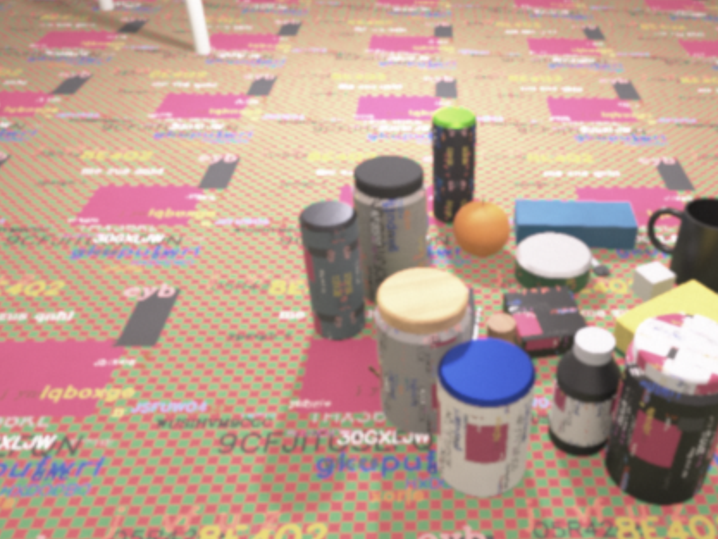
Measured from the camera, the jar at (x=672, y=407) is 18.0 inches away.
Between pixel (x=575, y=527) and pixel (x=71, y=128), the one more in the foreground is pixel (x=575, y=527).
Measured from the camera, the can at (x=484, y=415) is 19.2 inches away.
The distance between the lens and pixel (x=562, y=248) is 30.1 inches.
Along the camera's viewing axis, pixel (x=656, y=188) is 36.7 inches out.
